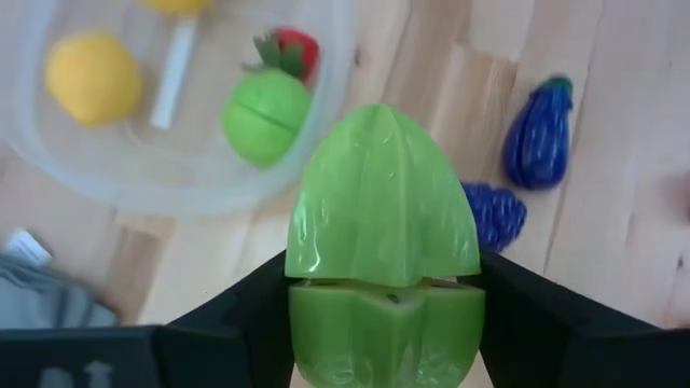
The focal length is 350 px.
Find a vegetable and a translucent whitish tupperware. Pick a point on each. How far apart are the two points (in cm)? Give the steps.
Vegetable: at (270, 101), depth ≈ 17.5 cm
Translucent whitish tupperware: at (170, 172), depth ≈ 21.6 cm
Difference across the image ≈ 7.8 cm
Depth difference = 21.6 − 17.5 = 4.1 cm
Total distance = √(difference across the image² + depth difference²) = √(7.8² + 4.1²) = 8.8 cm
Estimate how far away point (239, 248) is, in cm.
21.2
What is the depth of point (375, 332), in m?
0.074
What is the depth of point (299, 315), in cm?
8.1
